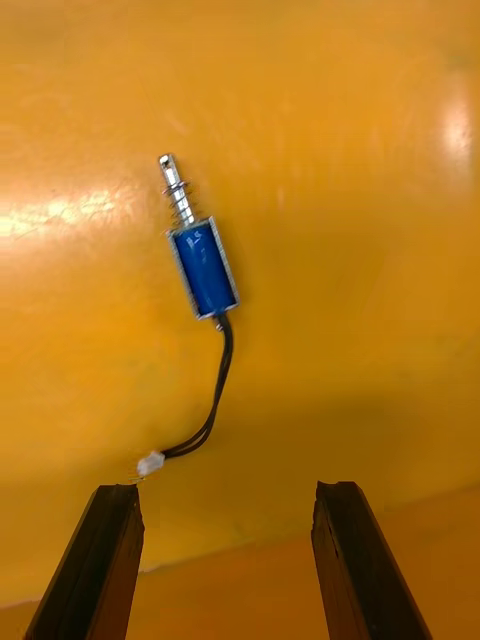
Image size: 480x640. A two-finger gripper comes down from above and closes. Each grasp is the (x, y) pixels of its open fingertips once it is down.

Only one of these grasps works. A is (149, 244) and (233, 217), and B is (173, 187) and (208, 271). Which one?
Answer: A

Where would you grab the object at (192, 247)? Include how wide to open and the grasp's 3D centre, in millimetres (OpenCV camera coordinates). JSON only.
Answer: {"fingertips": [[140, 258], [249, 223]], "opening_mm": 39, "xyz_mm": [-12, -23, 133]}

